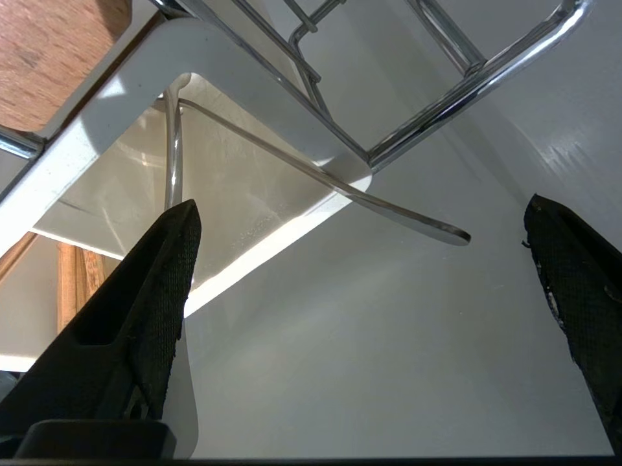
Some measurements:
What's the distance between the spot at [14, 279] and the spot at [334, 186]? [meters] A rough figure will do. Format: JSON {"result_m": 0.15}
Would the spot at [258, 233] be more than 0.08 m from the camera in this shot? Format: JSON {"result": true}
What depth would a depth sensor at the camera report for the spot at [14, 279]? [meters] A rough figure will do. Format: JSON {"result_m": 0.19}
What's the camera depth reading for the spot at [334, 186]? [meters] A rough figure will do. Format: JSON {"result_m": 0.13}
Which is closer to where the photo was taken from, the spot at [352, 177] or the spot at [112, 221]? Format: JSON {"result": "spot at [352, 177]"}
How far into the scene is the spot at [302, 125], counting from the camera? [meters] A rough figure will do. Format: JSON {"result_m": 0.12}
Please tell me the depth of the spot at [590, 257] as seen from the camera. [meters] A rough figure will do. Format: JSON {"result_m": 0.09}
